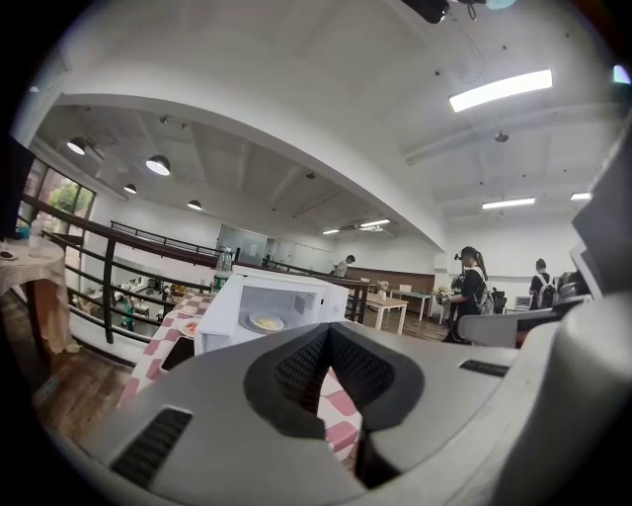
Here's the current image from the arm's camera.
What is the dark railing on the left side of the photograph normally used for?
It is normally used to prevent people from falling over an edge.
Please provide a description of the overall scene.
The photograph shows a spacious white-walled interior seen through a wide-angle lens, with a gripper in the foreground. Beyond the gripper, an open white microwave containing a plate of food stands on a table with a red-and-white checkered cloth. Several people and pieces of furniture are visible in the background.
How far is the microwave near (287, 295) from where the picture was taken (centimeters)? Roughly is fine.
74 centimeters
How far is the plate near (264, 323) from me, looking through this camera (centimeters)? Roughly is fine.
52 centimeters
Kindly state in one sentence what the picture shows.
The picture shows a gripper facing an open white microwave on a checkered tablecloth in a large room with people in the background.
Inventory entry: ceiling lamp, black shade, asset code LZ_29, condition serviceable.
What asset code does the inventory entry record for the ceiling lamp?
The recorded asset code is LZ_29.
